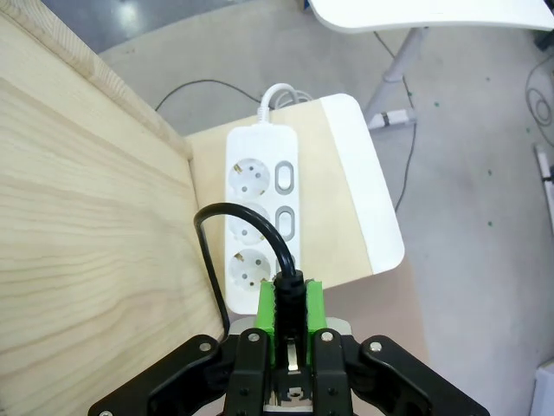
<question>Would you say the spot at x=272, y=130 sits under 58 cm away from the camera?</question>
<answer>yep</answer>
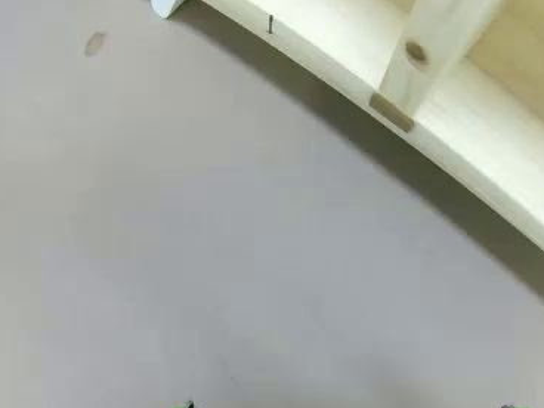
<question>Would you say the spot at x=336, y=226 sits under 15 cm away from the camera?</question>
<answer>nope</answer>
